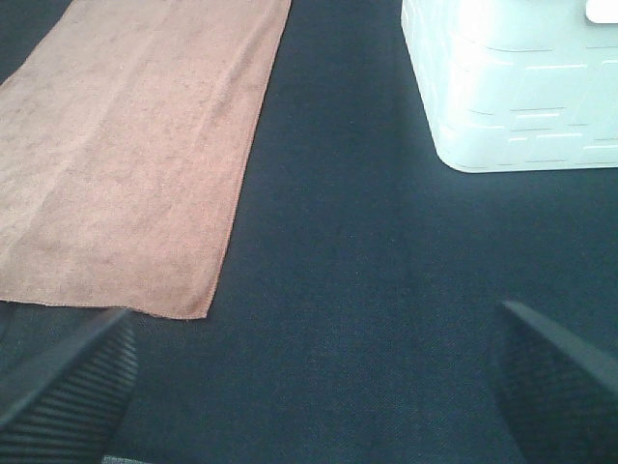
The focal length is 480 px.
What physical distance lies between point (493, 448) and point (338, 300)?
4.60 inches

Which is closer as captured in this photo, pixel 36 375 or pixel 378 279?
pixel 36 375

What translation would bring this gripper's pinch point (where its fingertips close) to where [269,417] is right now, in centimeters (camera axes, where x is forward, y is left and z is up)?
(14.8, 2.2, -8.0)

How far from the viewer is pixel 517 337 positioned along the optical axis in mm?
106

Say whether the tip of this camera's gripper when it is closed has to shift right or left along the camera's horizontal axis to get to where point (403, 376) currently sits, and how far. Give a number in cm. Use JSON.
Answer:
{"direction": "right", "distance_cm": 5.4}

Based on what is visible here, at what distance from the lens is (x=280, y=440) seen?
261 millimetres

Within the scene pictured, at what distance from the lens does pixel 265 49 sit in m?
0.463

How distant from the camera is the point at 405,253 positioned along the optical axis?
0.331 m

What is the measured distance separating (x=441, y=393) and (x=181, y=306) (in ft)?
0.543

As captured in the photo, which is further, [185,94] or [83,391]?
[185,94]

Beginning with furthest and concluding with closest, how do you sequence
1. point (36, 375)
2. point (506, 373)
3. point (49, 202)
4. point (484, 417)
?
1. point (49, 202)
2. point (484, 417)
3. point (506, 373)
4. point (36, 375)

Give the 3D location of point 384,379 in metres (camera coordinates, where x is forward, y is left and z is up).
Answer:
(0.280, -0.044, -0.095)

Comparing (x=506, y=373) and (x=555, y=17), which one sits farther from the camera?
(x=555, y=17)

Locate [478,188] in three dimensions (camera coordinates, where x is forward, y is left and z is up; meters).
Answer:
(0.366, -0.128, 0.021)

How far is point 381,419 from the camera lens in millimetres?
267

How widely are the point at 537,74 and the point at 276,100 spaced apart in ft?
0.701

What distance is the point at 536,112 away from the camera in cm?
32.5

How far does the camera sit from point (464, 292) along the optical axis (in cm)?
31.3

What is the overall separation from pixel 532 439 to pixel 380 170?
28.7 centimetres

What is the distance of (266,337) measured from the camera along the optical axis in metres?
0.296

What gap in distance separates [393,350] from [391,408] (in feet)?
0.110

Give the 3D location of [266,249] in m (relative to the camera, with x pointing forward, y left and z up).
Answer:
(0.334, 0.029, -0.024)

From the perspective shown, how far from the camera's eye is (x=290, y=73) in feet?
1.487

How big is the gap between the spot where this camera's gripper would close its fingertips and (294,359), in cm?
17.6

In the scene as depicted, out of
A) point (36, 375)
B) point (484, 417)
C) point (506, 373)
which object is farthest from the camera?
point (484, 417)

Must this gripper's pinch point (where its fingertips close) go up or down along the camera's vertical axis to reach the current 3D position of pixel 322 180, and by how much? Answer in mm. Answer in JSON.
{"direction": "up", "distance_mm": 58}

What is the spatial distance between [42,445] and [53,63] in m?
0.450
